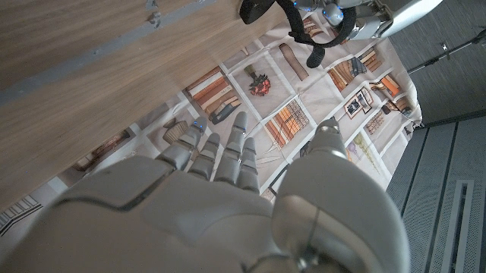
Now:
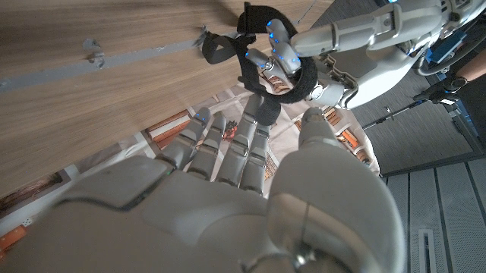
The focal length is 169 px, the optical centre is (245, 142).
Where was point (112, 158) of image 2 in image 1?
[163, 116]
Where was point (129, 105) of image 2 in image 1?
[175, 65]
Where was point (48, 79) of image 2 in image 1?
[122, 44]
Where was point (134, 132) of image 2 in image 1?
[177, 91]
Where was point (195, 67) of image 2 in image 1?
[228, 17]
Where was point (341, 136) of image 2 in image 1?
[380, 84]
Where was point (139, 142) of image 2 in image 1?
[182, 101]
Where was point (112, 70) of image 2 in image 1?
[164, 30]
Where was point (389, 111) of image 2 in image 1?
[445, 48]
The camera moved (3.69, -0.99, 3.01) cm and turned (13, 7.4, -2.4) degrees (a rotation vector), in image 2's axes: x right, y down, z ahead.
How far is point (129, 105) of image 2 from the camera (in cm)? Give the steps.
Match in image 1: (175, 65)
Lens distortion: small, but non-square pixels can throw off triangulation
Depth by eye ≈ 33.0 cm
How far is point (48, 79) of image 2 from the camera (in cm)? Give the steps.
Match in image 1: (122, 44)
Lens distortion: small, but non-square pixels can throw off triangulation
Depth by eye ≈ 18.9 cm
